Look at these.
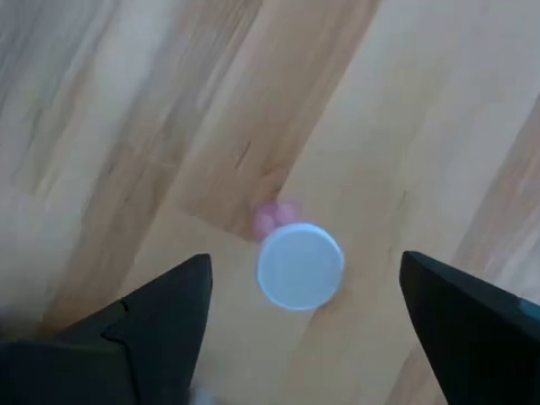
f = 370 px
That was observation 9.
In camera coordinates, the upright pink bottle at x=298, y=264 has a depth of 4.2 inches.
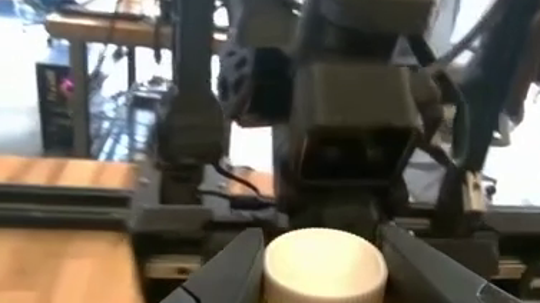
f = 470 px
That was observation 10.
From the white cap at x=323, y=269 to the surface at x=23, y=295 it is 18.1 inches.
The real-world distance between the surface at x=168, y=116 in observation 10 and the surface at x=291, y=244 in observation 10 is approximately 17.8 inches.
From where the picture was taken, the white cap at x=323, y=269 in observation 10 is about 3.6 inches away.
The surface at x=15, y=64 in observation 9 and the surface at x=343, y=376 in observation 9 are 8.0 inches apart.
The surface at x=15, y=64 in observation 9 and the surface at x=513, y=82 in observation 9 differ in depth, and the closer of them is the surface at x=15, y=64 in observation 9.
